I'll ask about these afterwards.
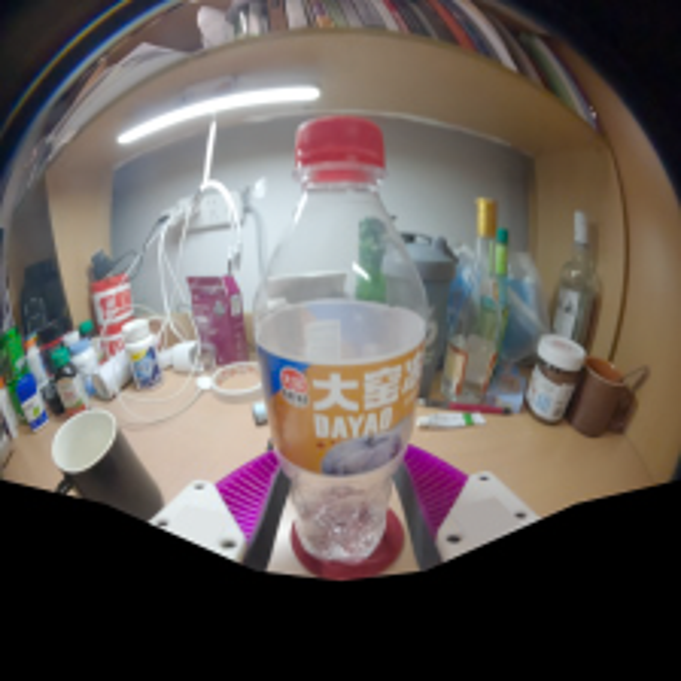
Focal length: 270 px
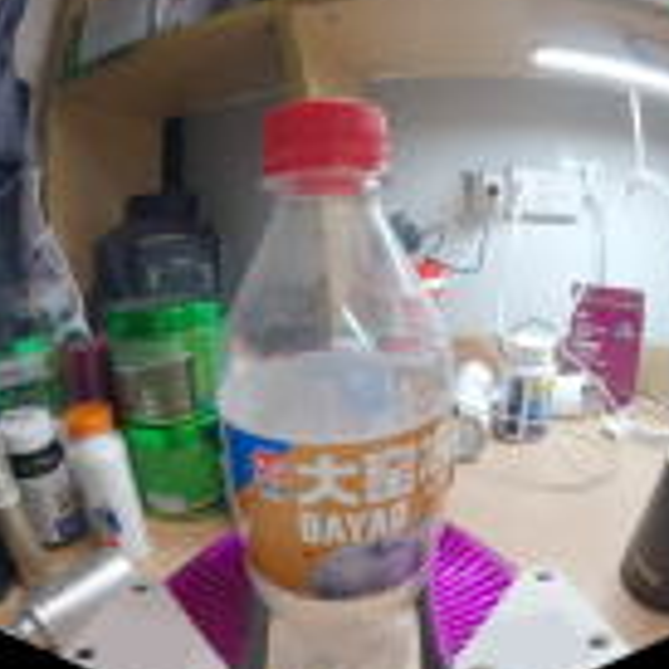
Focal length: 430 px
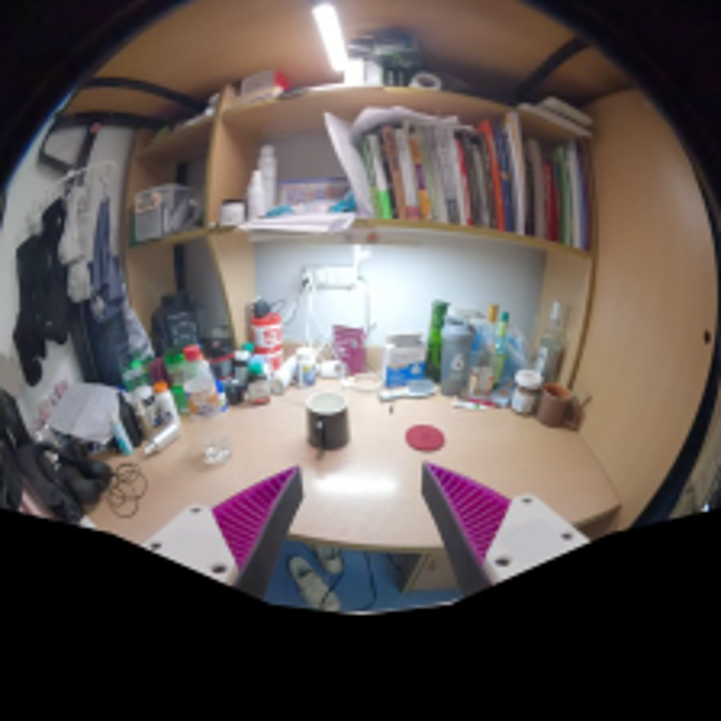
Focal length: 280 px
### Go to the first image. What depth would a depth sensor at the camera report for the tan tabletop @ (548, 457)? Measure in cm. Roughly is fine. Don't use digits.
twenty-three centimetres

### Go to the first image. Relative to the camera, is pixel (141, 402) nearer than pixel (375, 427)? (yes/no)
no

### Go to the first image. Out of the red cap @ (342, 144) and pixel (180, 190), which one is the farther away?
pixel (180, 190)

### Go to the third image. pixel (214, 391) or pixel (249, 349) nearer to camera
pixel (214, 391)

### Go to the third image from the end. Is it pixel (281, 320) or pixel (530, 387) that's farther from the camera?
pixel (530, 387)

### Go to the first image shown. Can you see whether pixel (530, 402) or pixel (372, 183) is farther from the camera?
pixel (530, 402)

